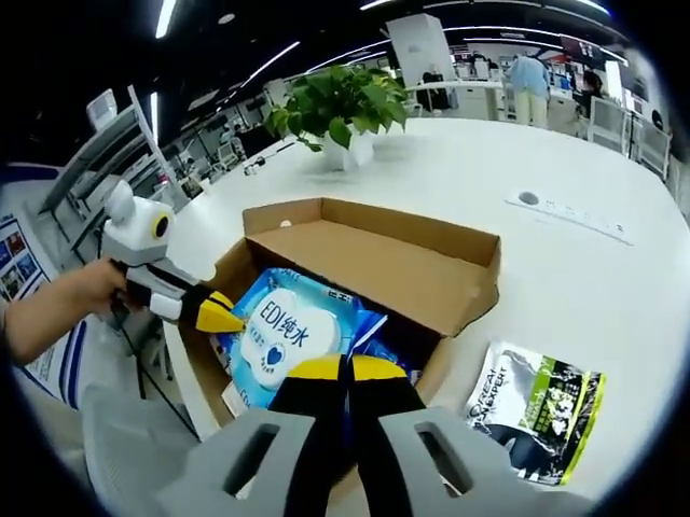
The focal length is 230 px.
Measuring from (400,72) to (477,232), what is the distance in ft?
18.73

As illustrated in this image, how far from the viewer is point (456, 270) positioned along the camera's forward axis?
22.0cm

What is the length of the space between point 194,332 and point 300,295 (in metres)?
0.19

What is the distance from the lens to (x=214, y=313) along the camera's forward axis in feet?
0.60

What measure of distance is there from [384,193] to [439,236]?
0.685 feet

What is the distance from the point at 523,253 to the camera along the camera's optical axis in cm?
23.4

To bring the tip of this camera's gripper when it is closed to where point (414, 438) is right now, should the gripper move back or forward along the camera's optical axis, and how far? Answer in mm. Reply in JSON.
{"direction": "back", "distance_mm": 83}

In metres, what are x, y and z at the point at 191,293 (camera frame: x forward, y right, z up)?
(0.185, -0.152, -0.038)

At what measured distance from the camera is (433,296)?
0.17 m

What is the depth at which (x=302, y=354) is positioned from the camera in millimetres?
136

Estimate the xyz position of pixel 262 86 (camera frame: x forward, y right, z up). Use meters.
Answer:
(4.661, -2.283, 4.615)

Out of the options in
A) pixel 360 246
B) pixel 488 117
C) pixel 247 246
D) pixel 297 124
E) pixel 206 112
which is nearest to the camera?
pixel 360 246

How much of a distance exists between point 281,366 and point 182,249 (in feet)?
2.42

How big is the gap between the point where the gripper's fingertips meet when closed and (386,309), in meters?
0.04

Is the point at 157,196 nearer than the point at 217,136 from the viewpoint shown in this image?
Yes

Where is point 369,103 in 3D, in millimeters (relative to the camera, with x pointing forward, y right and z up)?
(442, 54, 351)

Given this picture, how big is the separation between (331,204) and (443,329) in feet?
0.98

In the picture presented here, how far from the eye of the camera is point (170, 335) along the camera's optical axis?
34.1 cm

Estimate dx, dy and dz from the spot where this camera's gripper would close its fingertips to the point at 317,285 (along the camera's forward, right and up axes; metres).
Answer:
(0.052, -0.034, 0.031)

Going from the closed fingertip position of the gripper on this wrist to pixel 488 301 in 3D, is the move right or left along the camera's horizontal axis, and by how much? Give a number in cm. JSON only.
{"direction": "right", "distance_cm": 7.3}

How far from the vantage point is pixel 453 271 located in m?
0.22

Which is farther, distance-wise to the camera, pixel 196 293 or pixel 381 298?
pixel 196 293

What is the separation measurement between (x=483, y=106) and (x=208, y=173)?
5.43 metres

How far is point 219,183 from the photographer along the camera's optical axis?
1.22 metres

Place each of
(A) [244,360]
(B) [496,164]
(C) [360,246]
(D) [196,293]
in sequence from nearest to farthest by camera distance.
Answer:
1. (A) [244,360]
2. (D) [196,293]
3. (C) [360,246]
4. (B) [496,164]

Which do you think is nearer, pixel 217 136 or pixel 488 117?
pixel 488 117

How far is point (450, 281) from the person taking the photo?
19.6cm
